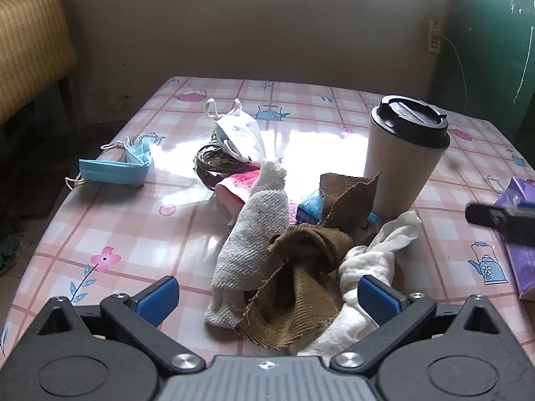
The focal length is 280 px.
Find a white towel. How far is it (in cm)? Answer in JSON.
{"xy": [255, 236], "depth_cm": 21.6}
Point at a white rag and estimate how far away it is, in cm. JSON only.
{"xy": [375, 262], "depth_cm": 18.4}
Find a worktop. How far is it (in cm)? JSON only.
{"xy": [129, 229], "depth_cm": 26.4}
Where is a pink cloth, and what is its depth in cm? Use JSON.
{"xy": [242, 182], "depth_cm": 26.5}
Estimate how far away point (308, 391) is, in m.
0.046
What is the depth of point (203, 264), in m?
0.245
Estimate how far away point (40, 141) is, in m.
1.031
